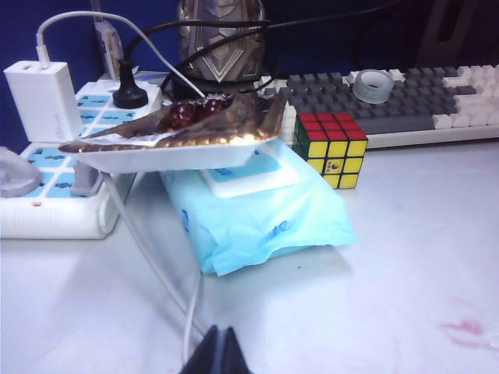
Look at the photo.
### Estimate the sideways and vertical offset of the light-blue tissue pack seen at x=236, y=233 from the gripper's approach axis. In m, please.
0.006 m to the left, 0.066 m down

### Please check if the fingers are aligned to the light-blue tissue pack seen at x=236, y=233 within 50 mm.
No

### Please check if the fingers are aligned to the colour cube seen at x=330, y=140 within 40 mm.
No

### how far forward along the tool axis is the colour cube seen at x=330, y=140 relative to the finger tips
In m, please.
0.234 m

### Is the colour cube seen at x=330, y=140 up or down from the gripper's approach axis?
Down

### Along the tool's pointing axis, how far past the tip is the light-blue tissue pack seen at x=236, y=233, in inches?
5.3 in

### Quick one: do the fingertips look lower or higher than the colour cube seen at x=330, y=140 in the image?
Lower

